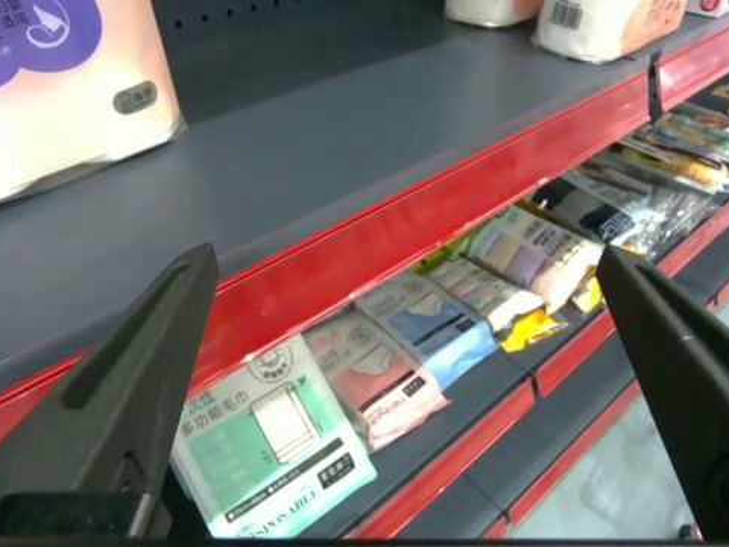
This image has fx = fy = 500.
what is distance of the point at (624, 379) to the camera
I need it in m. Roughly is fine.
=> Its depth is about 1.10 m.
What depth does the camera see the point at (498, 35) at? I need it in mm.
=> Maybe 448 mm.
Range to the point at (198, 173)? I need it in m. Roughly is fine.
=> The camera is 0.28 m from the point at (198, 173).
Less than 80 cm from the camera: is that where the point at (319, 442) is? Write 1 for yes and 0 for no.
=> 1
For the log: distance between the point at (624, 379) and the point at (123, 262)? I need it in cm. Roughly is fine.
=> They're about 114 cm apart.
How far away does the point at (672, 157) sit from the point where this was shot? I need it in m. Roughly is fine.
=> Around 1.02 m.
